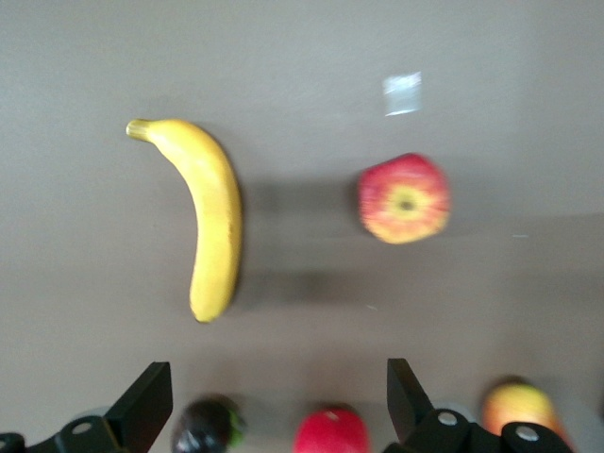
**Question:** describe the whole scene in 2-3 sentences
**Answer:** The camera looks down on a plain grey surface with a yellow banana on the left and a red and yellow apple to its right. A small shiny patch sits above the apple. Along the bottom edge are two black gripper fingers, with a dark rounded item, a red one and a yellow-orange one partly in view.

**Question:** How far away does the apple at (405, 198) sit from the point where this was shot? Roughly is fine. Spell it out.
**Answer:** Two hundred sixty-one millimetres.

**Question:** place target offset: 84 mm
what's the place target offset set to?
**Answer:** The place target offset is 84 mm.

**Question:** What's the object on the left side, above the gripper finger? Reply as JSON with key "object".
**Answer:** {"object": "banana"}

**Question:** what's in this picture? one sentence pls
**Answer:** A gripper camera view of a grey surface with a banana, a red and yellow apple and a few other fruit-like items partly in view at the bottom.

